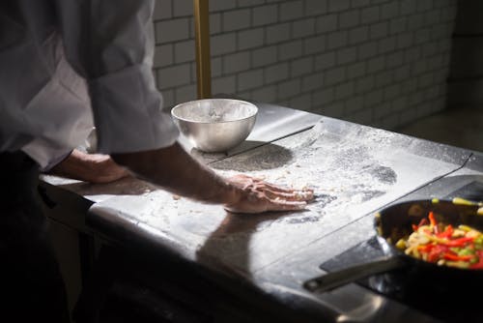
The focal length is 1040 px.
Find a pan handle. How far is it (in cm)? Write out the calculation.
Position in the image: (352, 274)
Edge pixels: (303, 286), (402, 260)
Apparent size = sqrt((402 - 303)^2 + (286 - 260)^2) = 102 px
True size: about 19.8 cm
Distance = focal length * true size / apparent size = 1040 * 19.8 / 102 = 201.9 cm
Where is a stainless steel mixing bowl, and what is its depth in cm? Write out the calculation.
Position in the image: (215, 123)
Edge pixels: (174, 121), (254, 123)
Apparent size = sqrt((254 - 174)^2 + (123 - 121)^2) = 80 px
True size: about 20.9 cm
Distance = focal length * true size / apparent size = 1040 * 20.9 / 80 = 271.7 cm
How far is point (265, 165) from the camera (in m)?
2.654
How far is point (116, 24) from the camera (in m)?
2.012
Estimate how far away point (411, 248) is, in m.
2.134
